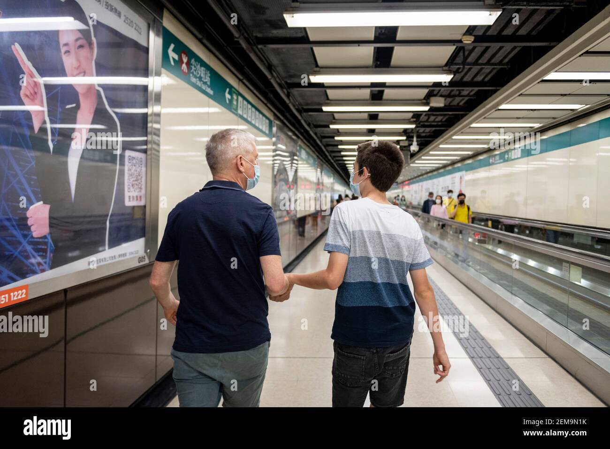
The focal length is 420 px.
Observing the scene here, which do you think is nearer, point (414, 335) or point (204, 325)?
point (204, 325)

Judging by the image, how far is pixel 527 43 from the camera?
5070 mm

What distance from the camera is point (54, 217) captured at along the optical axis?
211 cm

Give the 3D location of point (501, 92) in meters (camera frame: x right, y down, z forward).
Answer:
(3.13, -2.10, 6.68)

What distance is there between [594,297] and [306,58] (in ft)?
15.0

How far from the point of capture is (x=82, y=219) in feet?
7.72

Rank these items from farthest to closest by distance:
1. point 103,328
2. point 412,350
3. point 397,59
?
point 397,59, point 412,350, point 103,328

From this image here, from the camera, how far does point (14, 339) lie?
1.86 meters

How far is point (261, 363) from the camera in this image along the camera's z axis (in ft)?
5.38

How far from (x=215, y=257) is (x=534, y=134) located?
11.9m

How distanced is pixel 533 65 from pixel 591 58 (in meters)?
0.63

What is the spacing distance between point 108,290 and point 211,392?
140 centimetres

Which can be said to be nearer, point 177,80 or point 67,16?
point 67,16

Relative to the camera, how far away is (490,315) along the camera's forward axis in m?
5.71

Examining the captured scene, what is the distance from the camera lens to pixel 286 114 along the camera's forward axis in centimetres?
905

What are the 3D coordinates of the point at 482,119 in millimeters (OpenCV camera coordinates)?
(3803, -2256, 8984)

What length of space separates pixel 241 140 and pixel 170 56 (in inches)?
86.7

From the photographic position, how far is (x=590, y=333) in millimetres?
3752

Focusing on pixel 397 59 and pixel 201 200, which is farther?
pixel 397 59

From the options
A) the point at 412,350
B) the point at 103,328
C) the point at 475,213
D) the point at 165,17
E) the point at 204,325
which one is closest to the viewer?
the point at 204,325

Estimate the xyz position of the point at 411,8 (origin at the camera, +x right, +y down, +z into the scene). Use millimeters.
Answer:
(977, -1982, 3857)

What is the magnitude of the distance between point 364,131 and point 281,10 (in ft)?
25.4

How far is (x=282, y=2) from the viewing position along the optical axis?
14.2 ft
